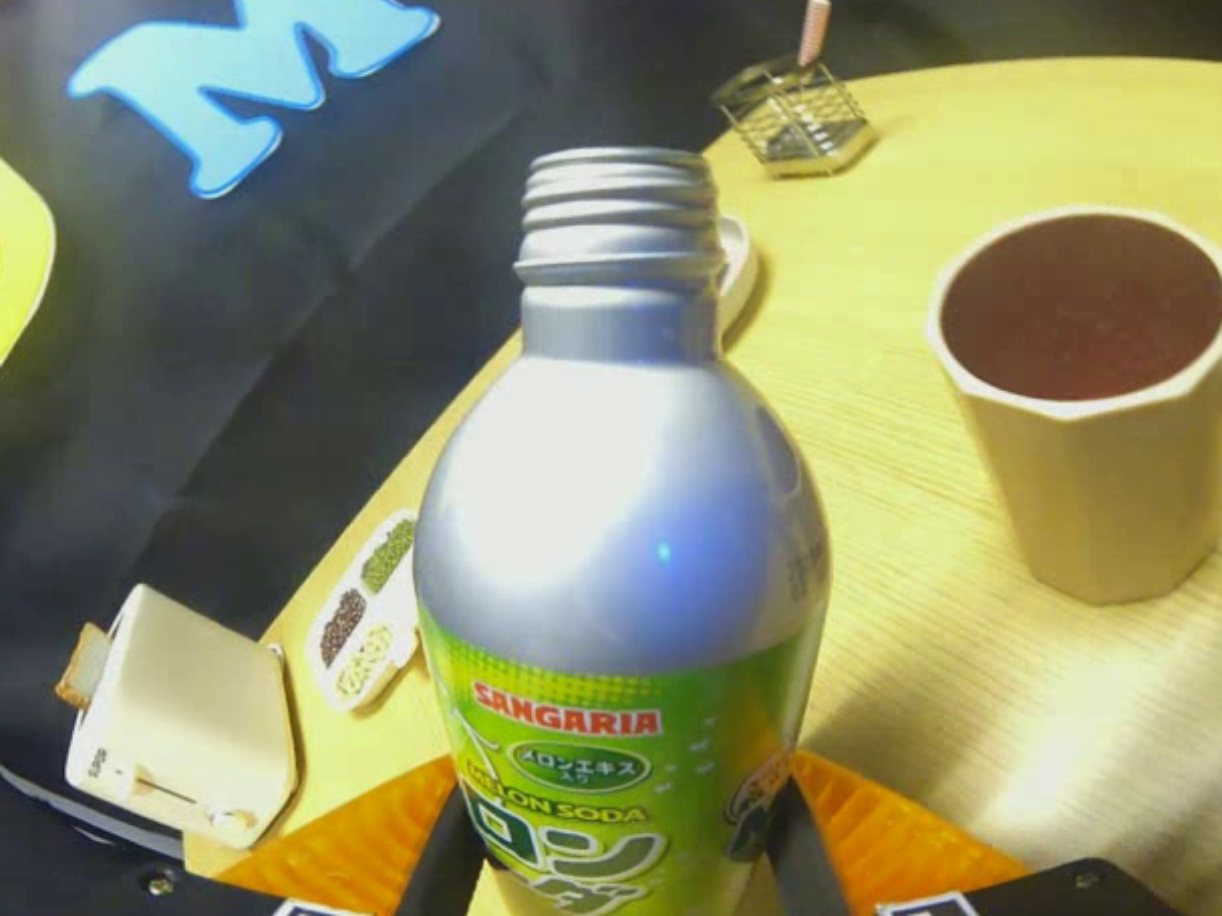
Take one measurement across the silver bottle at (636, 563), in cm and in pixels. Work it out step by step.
Physical span ≈ 5.6 cm
Edge pixels: (413, 563), (828, 563)
Span in the image = 828 − 413 = 415 px
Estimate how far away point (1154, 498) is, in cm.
12.5
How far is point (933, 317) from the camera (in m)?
0.152
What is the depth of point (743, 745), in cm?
8.9
